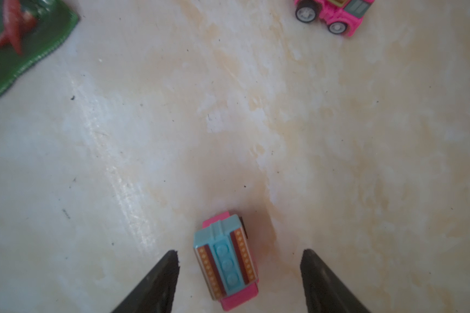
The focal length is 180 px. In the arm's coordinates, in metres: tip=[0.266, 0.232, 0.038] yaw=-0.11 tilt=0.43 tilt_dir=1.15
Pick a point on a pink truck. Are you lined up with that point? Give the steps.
Pink truck: pixel (341, 14)
Going straight down, the gripper lands at: (237, 259)
Gap right in the picture ≈ 0.063 m
Gap up in the picture ≈ 0.126 m
Picture right, in the arm's axes = (cos(yaw), sin(yaw)) = (cos(-0.11), sin(-0.11)) = (0.994, -0.110)
Picture up, in the arm's axes = (-sin(yaw), cos(yaw)) = (0.110, 0.994)
Move = gap right × picture right + gap up × picture up = 0.063 × (0.994, -0.110) + 0.126 × (0.110, 0.994) = (0.076, 0.118) m
New position = tip + move = (0.266, 0.232) + (0.076, 0.118) = (0.342, 0.350) m
Distance to move = √(0.076² + 0.118²) = 0.140 m
Lined up (within 0.02 m)? 0.140 ≥ 0.02, so no
